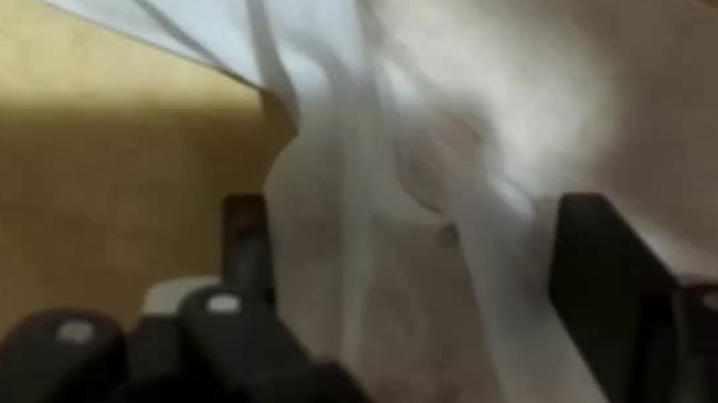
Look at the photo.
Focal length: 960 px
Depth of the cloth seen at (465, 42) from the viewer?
179mm
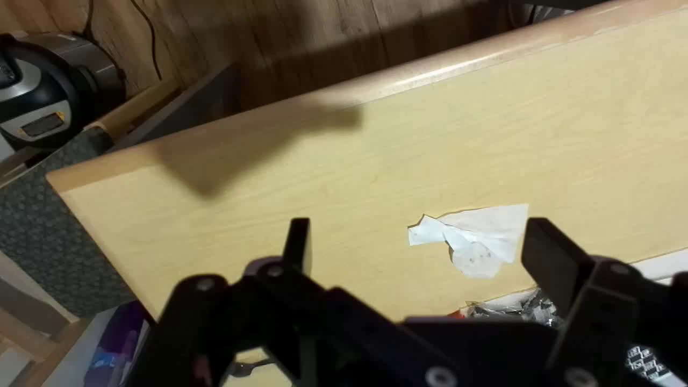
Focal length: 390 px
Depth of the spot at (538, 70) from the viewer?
454mm
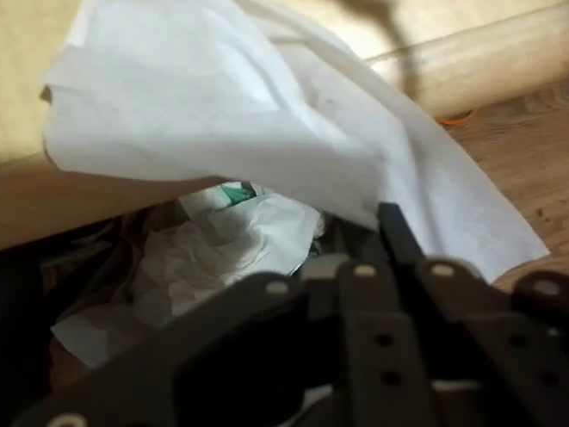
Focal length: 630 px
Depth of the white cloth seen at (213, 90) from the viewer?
173mm
